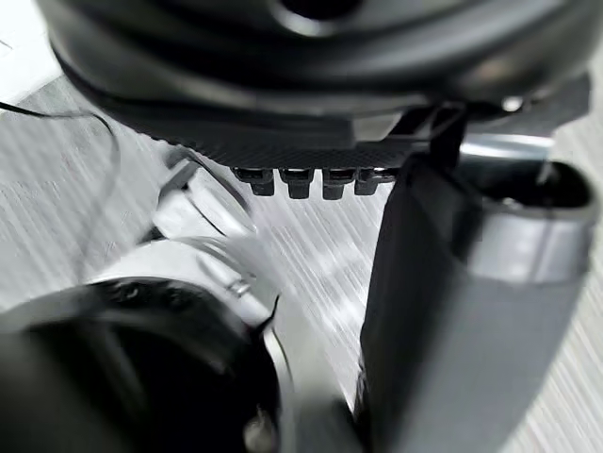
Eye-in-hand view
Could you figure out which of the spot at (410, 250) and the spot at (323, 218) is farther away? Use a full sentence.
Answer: Of the spot at (410, 250) and the spot at (323, 218), the one farther from the camera is the spot at (323, 218).
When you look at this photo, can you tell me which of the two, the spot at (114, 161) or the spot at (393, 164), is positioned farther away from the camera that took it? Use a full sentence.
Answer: In this photo, of the spot at (114, 161) and the spot at (393, 164), the more distant one is the spot at (114, 161).
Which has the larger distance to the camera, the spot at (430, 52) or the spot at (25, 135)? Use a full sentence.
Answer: Between the spot at (25, 135) and the spot at (430, 52), the one that lies farther from the camera is the spot at (25, 135).
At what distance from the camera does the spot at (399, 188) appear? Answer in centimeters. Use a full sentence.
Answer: From the lens, the spot at (399, 188) is about 5.5 centimetres away.
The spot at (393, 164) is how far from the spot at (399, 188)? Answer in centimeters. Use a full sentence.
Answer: The segment joining the spot at (399, 188) and the spot at (393, 164) has a length of 1.1 centimetres.
